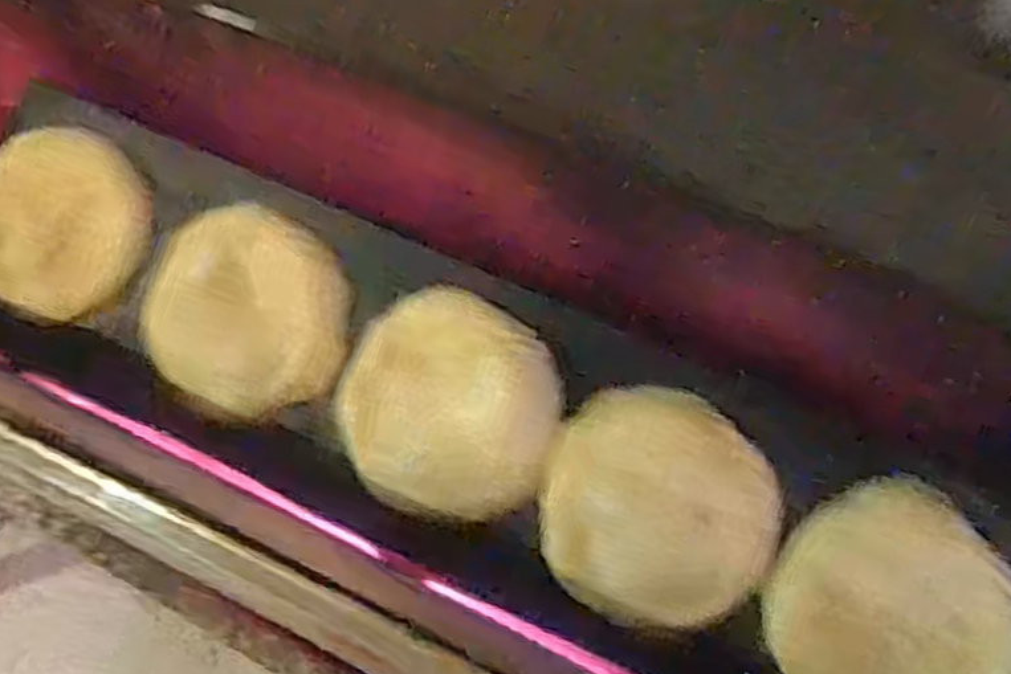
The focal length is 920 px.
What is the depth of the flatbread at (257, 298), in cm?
60.0
